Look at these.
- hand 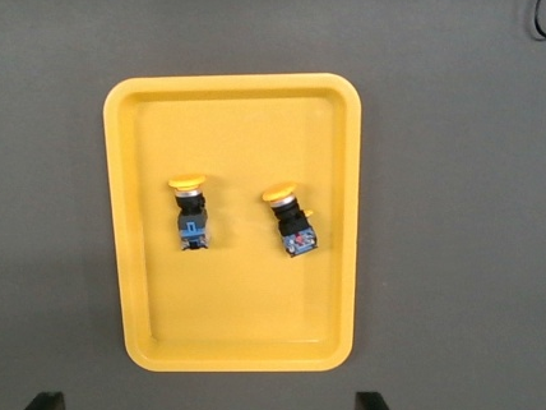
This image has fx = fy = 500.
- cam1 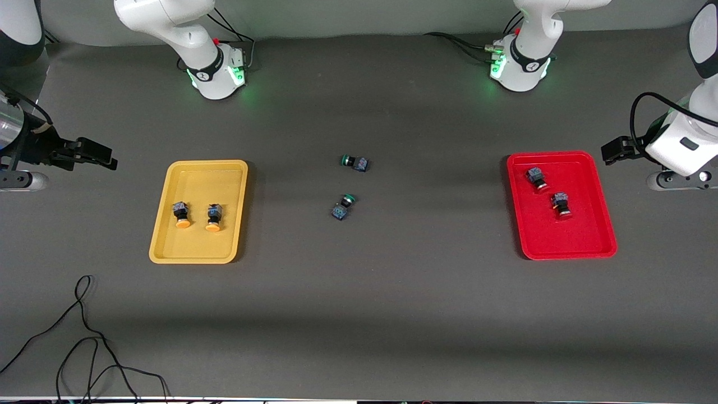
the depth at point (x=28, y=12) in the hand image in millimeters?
From where the picture was taken, point (x=28, y=12) in the hand image is about 516 millimetres away.

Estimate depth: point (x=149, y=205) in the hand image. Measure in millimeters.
From the lens, point (x=149, y=205) in the hand image is about 559 millimetres away.

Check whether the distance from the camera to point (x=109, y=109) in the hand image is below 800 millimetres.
Yes.

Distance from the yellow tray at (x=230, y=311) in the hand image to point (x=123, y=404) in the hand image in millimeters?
The segment joining point (x=123, y=404) in the hand image and the yellow tray at (x=230, y=311) in the hand image has a length of 195 millimetres.

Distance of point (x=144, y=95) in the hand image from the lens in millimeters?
Point (x=144, y=95) in the hand image is at a depth of 519 millimetres.

